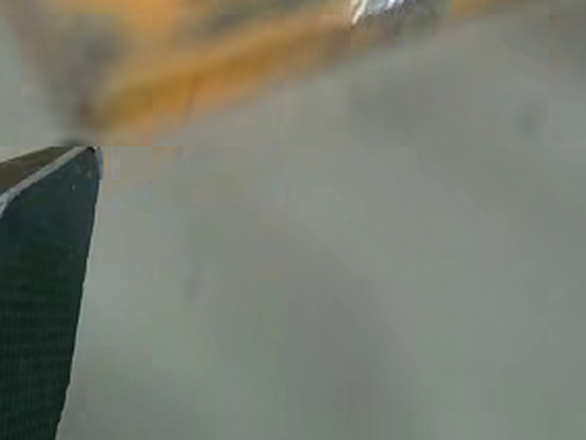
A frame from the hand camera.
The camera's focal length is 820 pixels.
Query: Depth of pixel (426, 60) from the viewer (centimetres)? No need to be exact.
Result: Looks like 24 cm.
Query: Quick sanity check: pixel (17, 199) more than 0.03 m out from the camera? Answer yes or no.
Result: yes
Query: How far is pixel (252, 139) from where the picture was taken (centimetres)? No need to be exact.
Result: About 20 cm.
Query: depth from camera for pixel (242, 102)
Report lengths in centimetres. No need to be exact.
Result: Depth: 21 cm.
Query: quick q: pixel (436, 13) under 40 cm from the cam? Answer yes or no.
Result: yes
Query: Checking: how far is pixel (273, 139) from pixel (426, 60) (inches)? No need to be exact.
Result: Roughly 2 in.
